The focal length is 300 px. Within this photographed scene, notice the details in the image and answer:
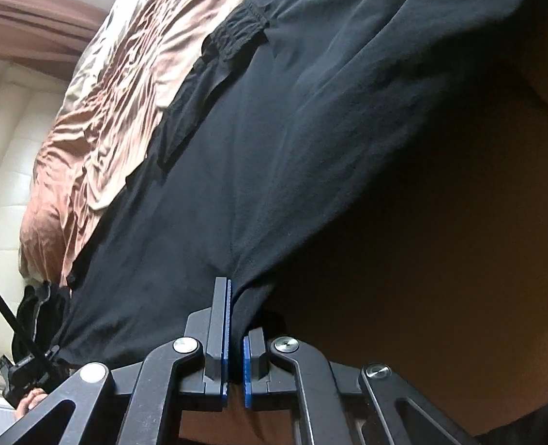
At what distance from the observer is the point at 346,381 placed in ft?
0.240

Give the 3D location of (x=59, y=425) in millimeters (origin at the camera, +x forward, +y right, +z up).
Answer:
(47, -48, -49)

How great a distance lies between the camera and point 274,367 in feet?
0.261

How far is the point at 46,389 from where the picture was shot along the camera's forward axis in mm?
324

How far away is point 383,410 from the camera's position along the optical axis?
2.27 inches

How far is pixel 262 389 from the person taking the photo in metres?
0.073

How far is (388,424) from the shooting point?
5.3 cm

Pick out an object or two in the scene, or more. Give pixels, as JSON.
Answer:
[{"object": "elastic waistband", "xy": [237, 29]}, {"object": "black cotton pants", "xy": [334, 87]}]

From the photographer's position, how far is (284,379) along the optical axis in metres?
0.075

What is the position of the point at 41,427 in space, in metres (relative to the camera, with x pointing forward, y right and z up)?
(0.042, -0.050, -0.048)

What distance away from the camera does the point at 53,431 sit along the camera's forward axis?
0.045m
